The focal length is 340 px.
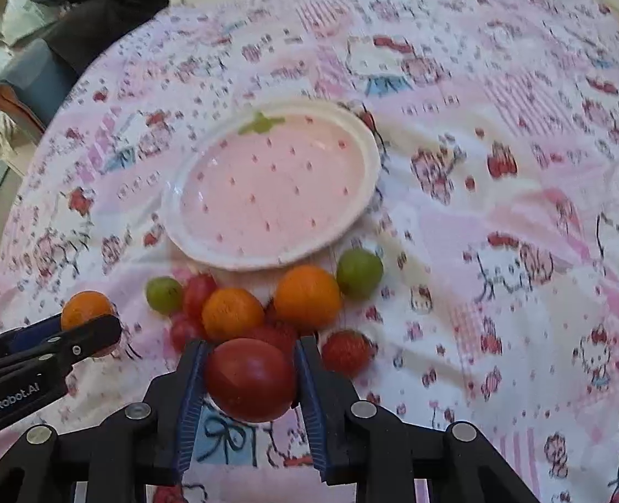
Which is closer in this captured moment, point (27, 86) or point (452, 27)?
point (452, 27)

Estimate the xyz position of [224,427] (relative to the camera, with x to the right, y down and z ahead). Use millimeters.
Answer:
(-49, 109, 183)

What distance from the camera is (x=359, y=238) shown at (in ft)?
0.82

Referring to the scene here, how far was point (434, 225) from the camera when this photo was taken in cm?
23.4

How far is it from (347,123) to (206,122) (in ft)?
0.56

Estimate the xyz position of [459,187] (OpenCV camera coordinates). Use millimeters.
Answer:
(123, -52, 253)

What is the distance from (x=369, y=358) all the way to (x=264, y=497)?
3.99 inches

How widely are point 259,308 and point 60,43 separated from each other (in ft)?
2.35

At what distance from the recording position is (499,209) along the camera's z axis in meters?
0.23

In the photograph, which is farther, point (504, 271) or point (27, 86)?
point (27, 86)

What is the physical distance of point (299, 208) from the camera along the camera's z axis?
0.946 ft

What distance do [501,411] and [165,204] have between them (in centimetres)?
31.0

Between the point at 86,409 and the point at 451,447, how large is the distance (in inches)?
10.76

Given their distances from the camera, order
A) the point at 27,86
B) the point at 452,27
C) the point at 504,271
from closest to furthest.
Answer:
the point at 504,271 → the point at 452,27 → the point at 27,86

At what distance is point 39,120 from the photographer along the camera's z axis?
431 mm

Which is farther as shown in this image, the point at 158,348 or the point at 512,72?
the point at 512,72

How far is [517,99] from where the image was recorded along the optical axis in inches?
10.18

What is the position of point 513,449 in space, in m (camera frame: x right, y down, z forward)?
(0.121, 0.106, 0.140)

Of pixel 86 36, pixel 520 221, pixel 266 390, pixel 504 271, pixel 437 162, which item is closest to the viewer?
pixel 266 390

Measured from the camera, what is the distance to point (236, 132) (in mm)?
339

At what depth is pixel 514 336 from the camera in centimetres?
17.3

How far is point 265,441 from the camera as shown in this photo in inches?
6.93

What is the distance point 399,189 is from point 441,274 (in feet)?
0.30
